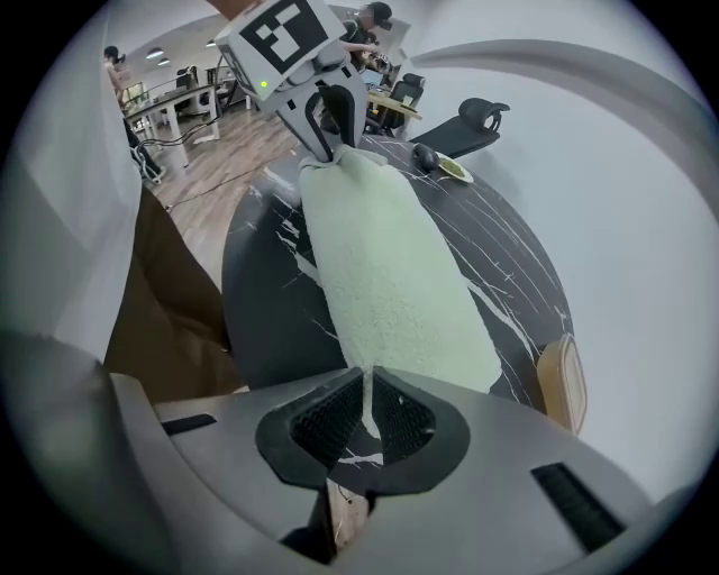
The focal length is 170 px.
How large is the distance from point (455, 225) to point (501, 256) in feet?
0.37

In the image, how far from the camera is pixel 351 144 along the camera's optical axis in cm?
17.8

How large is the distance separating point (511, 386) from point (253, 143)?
9.048ft

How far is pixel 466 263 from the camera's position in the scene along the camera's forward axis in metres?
0.22

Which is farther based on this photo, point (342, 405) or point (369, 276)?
point (369, 276)

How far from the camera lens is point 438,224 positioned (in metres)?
0.25

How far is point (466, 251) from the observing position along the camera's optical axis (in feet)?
0.77

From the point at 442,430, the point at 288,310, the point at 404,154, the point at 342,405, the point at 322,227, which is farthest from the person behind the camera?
the point at 404,154

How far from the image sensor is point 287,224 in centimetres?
16.8

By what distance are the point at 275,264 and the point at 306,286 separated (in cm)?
3.7

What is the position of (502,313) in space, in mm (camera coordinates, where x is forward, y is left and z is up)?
(200, -191, -40)

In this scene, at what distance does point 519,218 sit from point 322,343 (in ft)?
2.28

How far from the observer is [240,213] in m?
0.16

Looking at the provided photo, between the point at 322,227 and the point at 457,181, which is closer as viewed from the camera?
the point at 322,227

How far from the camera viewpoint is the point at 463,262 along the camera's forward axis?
22.0 centimetres

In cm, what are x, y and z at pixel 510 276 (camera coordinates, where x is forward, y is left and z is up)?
(24.8, -25.4, 1.5)

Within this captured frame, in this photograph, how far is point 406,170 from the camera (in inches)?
12.16
